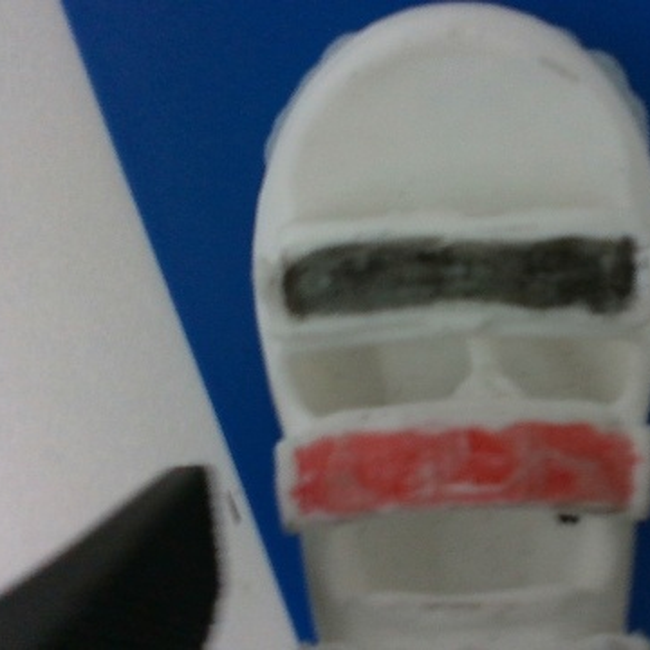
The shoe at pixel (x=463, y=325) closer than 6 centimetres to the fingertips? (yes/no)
Yes.
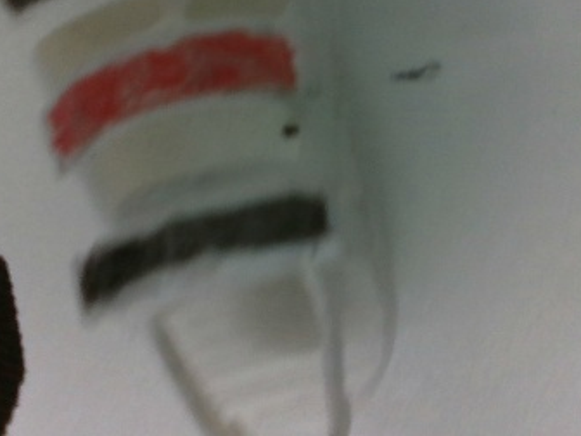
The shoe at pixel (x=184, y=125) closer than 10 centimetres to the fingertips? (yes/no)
Yes.
